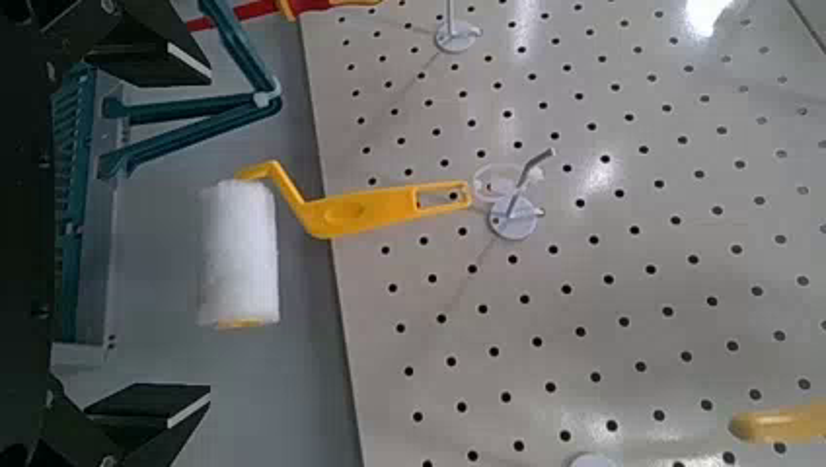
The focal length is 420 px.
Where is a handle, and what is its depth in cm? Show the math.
Position in the image: (789, 423)
Edge pixels: (776, 410), (781, 440)
Apparent size = √((781 - 776)² + (440 - 410)²) = 30 px
Actual size ≈ 1.1 cm
Depth = focal length × actual size / apparent size = 420 × 1.1 / 30 = 15.4 cm
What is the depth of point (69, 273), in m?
0.240
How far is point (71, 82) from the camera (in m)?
0.293
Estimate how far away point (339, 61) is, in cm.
37.4
